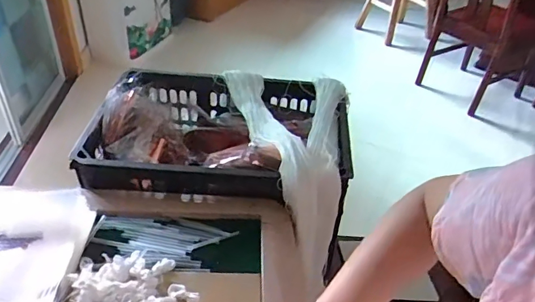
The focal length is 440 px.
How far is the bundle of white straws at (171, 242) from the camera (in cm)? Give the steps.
Edge pixels: (101, 216), (237, 235)
True size ≈ 19.5 cm
Size in the image = √((237 − 101)² + (235 − 216)²) = 137 px
Distance from the camera = focal length × true size / size in the image = 440 × 19.5 / 137 = 62.6 cm
